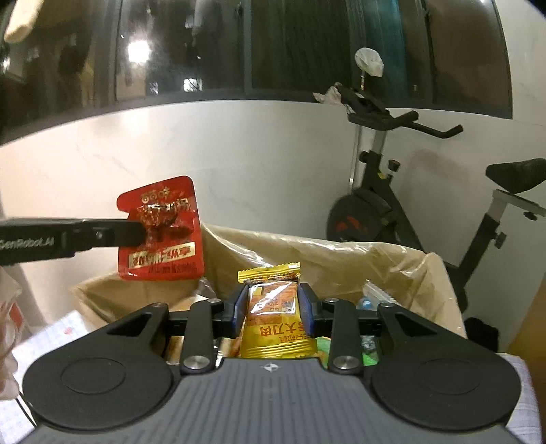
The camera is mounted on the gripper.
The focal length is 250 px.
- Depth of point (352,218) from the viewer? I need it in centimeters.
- 116.6 cm
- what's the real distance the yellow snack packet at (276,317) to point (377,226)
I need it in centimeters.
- 103.9 cm
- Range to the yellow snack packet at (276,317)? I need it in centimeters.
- 12.0 cm
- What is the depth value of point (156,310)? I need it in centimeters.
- 8.4 cm
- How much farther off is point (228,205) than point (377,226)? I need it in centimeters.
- 19.4 cm
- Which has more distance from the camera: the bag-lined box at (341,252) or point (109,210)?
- point (109,210)
